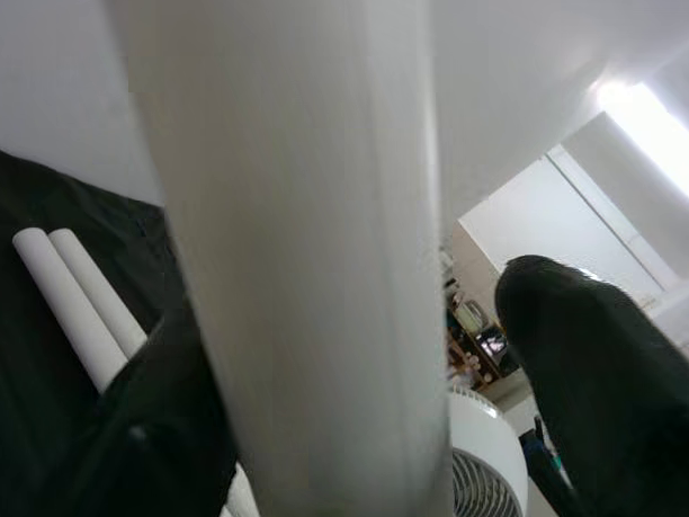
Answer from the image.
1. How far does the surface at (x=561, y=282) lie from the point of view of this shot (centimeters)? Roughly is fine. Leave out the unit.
8
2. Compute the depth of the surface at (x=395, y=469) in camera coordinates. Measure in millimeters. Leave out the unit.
65
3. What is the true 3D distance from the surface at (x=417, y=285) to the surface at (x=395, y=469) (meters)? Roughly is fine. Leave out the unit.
0.03
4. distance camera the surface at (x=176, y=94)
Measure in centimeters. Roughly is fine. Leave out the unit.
6
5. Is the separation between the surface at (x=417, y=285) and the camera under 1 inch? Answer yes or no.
no
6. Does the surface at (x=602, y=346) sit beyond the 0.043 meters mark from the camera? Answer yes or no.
yes
